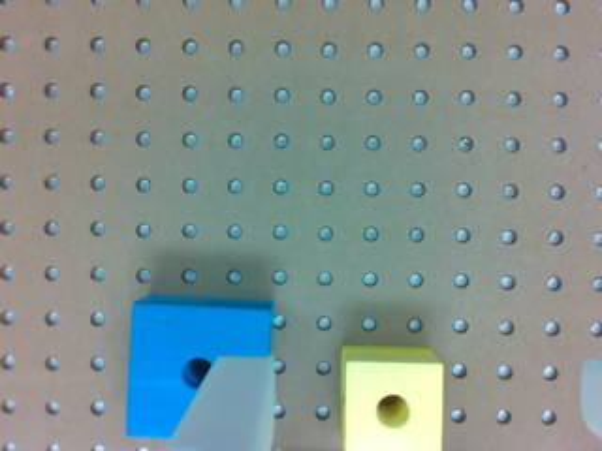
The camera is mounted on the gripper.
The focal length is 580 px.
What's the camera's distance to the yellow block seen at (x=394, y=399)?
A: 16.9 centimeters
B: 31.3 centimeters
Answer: B
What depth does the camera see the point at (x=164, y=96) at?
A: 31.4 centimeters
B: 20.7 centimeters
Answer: A
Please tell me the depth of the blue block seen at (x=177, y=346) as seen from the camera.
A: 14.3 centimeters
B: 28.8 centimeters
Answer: B
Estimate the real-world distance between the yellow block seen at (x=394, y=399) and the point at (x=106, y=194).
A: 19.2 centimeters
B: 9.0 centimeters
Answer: A
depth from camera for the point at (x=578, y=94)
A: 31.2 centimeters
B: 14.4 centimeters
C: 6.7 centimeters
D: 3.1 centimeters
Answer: A
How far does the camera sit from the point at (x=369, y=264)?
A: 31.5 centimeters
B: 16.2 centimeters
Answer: A
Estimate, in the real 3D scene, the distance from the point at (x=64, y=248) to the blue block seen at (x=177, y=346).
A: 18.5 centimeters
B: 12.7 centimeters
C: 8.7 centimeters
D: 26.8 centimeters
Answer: C
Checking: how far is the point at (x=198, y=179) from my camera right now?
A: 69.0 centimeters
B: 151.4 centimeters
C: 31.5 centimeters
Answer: C
